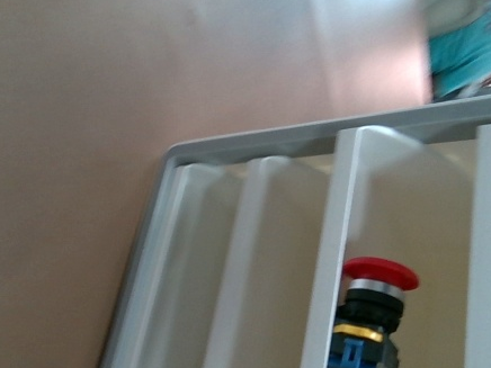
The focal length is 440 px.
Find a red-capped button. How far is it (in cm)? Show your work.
Pixel: (375, 268)
Edges: (345, 263), (417, 279)
Apparent size = √((417 - 345)² + (279 - 263)²) = 74 px
Actual size ≈ 3.5 cm
Depth = focal length · actual size / apparent size = 440 · 3.5 / 74 = 20.8 cm
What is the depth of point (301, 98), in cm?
56.6
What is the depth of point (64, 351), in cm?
27.2
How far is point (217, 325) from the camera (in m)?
0.26
